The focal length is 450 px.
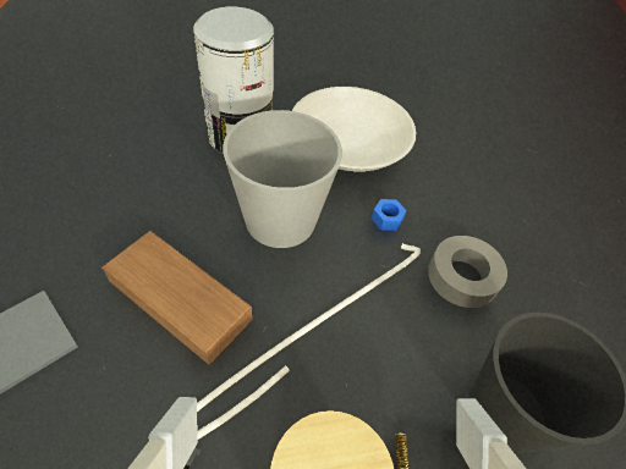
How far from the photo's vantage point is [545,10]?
0.71m

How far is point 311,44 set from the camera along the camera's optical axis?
59.6cm

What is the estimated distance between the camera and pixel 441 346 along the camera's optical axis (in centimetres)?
34.7

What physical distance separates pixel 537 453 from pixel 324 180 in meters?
0.23

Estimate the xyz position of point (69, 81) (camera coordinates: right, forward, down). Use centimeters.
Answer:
(-27.3, 50.9, -17.2)

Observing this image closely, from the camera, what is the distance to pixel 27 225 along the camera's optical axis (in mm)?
385

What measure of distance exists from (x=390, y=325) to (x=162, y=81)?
1.245ft

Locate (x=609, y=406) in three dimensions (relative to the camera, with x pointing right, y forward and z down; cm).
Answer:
(17.1, 26.3, 9.9)

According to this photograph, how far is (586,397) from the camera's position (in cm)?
28.3

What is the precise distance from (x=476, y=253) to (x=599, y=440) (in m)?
0.17

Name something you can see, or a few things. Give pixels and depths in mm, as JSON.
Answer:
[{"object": "tile", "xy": [31, 340], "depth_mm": 320}, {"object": "block", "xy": [179, 296], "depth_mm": 330}, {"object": "cup", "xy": [550, 385], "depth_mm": 310}, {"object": "can", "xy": [234, 67], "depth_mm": 373}, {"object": "nut", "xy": [390, 209], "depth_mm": 421}]

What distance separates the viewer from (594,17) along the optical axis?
0.71 metres

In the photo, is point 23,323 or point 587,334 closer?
point 587,334

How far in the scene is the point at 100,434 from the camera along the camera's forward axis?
0.29 metres

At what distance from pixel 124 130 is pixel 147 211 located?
0.12 m

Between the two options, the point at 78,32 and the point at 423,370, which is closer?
the point at 423,370

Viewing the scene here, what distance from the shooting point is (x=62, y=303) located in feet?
1.13

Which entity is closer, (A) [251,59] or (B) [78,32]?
(A) [251,59]
